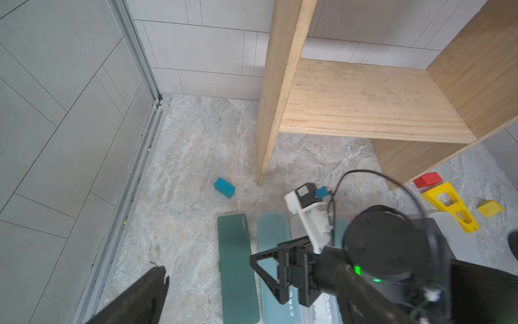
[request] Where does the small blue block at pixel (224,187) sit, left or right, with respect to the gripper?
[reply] left
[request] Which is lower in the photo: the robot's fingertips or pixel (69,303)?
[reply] pixel (69,303)
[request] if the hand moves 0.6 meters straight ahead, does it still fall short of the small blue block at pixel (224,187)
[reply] no
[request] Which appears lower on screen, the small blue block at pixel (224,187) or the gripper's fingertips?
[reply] the gripper's fingertips
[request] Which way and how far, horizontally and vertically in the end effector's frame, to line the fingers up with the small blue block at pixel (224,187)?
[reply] left by 0.069 meters; down by 0.149 meters
